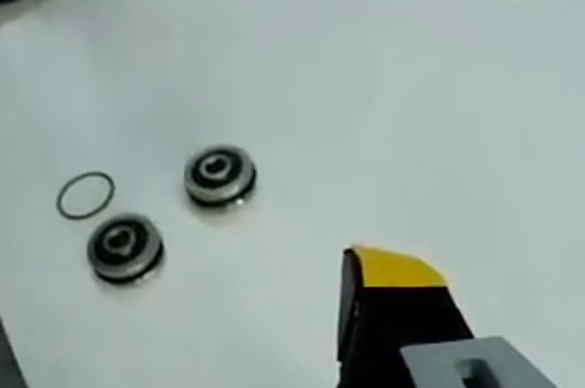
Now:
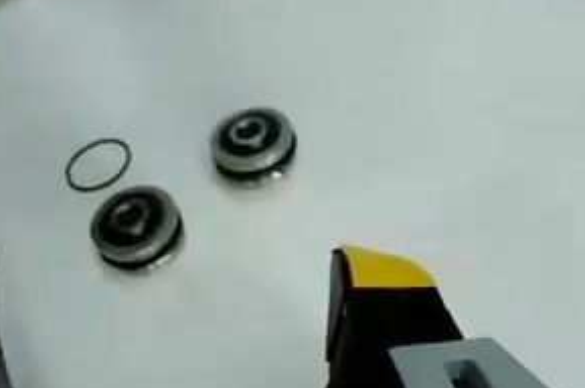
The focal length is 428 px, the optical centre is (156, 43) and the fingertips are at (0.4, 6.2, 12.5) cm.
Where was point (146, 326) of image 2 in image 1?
[141, 334]
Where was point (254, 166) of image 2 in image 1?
[221, 196]
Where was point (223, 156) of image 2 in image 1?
[195, 188]
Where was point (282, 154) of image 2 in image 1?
[244, 185]
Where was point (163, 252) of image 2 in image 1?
[149, 268]
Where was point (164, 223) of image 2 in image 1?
[148, 245]
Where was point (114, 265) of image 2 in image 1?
[107, 280]
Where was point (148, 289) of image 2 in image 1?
[140, 302]
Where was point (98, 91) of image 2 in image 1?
[77, 127]
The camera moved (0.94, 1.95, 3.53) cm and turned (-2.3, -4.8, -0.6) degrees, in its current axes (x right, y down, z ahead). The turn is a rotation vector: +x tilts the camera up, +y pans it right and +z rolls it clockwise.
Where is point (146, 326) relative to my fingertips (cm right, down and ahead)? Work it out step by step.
Match in image 1: (141, 334)
Lens distortion: too large to triangulate
Estimated depth ≈ 14.9 cm
Right of the camera ≈ -0.4 cm
Down from the camera ≈ 11.7 cm
Offset = (right, down, depth) - fingertips = (-0.4, 11.7, 14.9) - (0.4, 6.2, 12.5) = (-0.8, 5.5, 2.4) cm
Would the fingertips close on that exact spot? no
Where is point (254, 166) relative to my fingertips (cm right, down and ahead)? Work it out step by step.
Match in image 1: (221, 196)
Lens distortion: too large to triangulate
Estimated depth ≈ 18.7 cm
Right of the camera ≈ 4.5 cm
Down from the camera ≈ 5.7 cm
Offset = (right, down, depth) - fingertips = (4.5, 5.7, 18.7) - (0.4, 6.2, 12.5) = (4.1, -0.5, 6.2) cm
Would the fingertips close on that exact spot? no
